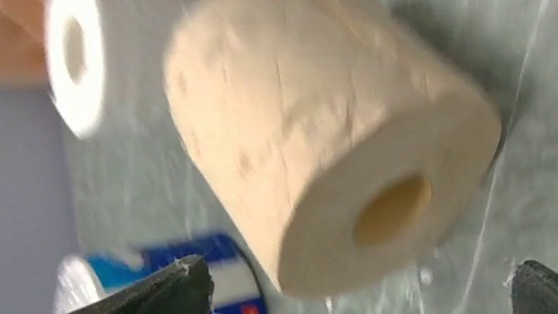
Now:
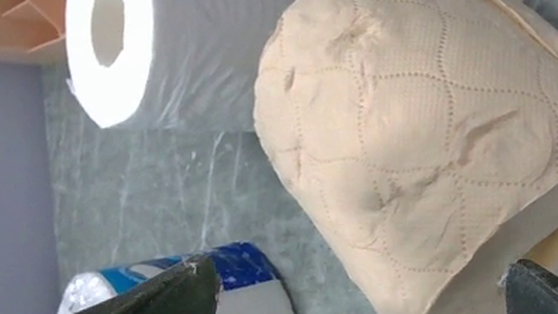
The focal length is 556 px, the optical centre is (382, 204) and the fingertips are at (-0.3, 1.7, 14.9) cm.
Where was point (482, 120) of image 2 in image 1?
[301, 106]
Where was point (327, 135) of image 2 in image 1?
[208, 127]
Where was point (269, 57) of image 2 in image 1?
[172, 68]
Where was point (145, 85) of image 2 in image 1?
[103, 97]
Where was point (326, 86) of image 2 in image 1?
[204, 89]
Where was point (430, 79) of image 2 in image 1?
[269, 78]
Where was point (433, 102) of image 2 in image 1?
[270, 95]
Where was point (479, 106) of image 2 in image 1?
[301, 95]
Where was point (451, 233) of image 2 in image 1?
[281, 193]
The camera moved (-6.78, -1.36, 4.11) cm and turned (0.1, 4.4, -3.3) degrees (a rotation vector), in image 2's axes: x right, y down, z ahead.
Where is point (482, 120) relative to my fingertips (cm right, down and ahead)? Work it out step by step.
Match in image 1: (301, 106)
Lens distortion: small
Corrected for the turn = (301, 106) rotated by (-0.1, -4.4, 3.3) degrees = (263, 100)
Shift in x = 263 - 482 = -219 px
Pixels from centre = 263 - 382 = -119 px
Depth = (focal length · move right - pixels from centre · move ahead) / shift = (556 · (-6.78) - (-119) · 4.11) / (-219) = (-3769.68 - (-489.09)) / (-219) = -3280.59 / (-219) = 15.0 cm
Right of the camera = (x - centre x) · depth / focal length = (482 - 382) · 15.0 / 556 = 2.7 cm
Down from the camera = (y - centre y) · depth / focal length = (120 - 204) · 15.0 / 556 = -2.3 cm
Offset = (right, down, depth) - fingertips = (2.7, -2.3, 15.0) - (-0.3, 1.7, 14.9) = (3.0, -4.0, 0.1) cm
If I closed now, would that point be between the fingertips? no
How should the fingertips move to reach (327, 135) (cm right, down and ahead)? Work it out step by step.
Match in image 1: (208, 127)
Lens distortion: small
Corrected for the turn = (208, 127) rotated by (-0.1, -4.4, 3.3) degrees = (165, 114)
Shift in x = 165 - 327 = -162 px
Pixels from centre = 165 - 382 = -217 px
Depth = (focal length · move right - pixels from centre · move ahead) / shift = (556 · (-6.78) - (-217) · 4.11) / (-162) = (-3769.68 - (-891.87)) / (-162) = -2877.81 / (-162) = 17.8 cm
Right of the camera = (x - centre x) · depth / focal length = (327 - 382) · 17.8 / 556 = -1.8 cm
Down from the camera = (y - centre y) · depth / focal length = (135 - 204) · 17.8 / 556 = -2.2 cm
Offset = (right, down, depth) - fingertips = (-1.8, -2.2, 17.8) - (-0.3, 1.7, 14.9) = (-1.5, -3.9, 2.9) cm
If I closed now, would that point be between the fingertips? no
